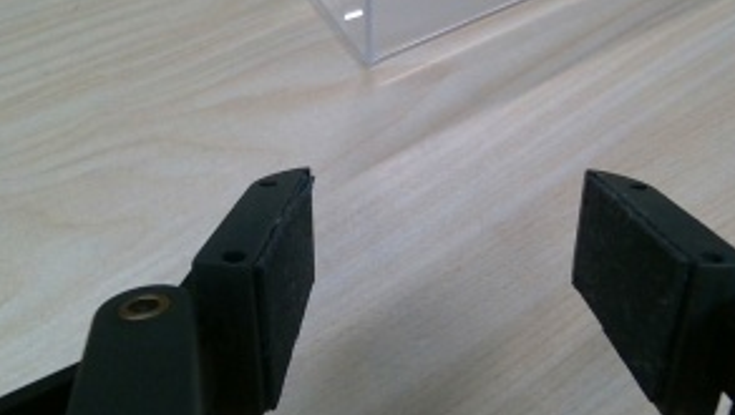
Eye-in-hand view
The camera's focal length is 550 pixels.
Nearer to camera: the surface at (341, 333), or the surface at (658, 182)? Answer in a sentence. I'd say the surface at (341, 333).
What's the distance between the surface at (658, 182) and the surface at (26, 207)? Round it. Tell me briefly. 17 centimetres or so.
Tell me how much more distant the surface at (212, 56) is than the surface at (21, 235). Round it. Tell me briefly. Looks like 3 centimetres.
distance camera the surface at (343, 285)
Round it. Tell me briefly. 14 centimetres from the camera.
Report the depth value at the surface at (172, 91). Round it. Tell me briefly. Roughly 17 centimetres from the viewpoint.
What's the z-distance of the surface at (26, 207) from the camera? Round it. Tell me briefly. Depth: 15 centimetres.
